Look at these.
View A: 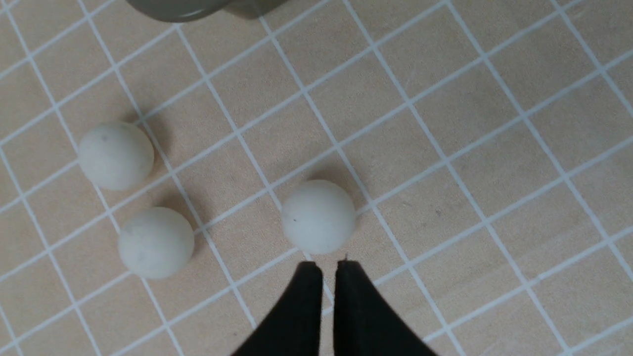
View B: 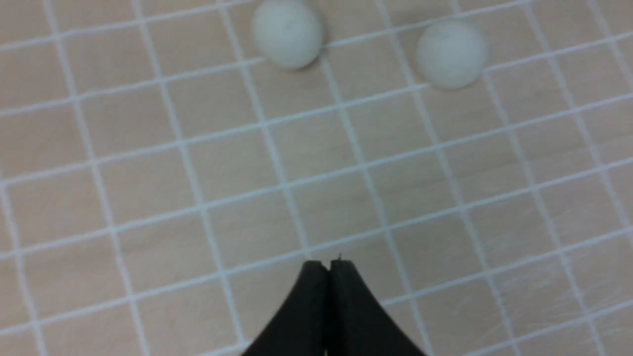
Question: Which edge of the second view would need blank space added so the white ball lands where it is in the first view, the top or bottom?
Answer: Top.

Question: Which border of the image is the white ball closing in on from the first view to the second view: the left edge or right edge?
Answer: Right edge.

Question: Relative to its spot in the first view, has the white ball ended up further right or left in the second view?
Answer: Right.

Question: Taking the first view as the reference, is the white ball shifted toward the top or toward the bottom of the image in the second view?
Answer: Toward the top.

